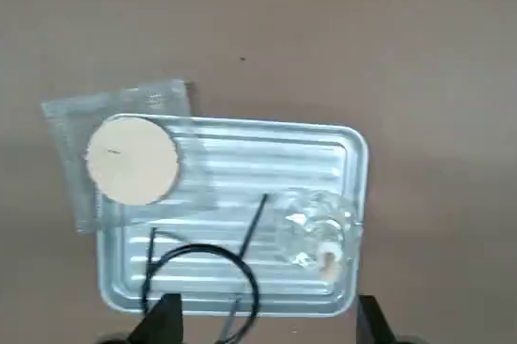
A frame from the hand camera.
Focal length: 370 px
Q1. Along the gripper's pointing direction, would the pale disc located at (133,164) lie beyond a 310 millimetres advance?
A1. no

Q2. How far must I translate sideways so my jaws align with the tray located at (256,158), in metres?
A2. left by 0.029 metres

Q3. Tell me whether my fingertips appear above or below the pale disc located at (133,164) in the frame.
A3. below

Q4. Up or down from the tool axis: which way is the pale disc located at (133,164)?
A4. up

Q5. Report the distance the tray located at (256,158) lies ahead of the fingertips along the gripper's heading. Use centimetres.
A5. roughly 21.3 centimetres

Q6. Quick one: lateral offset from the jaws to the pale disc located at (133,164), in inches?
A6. left by 5.6 inches

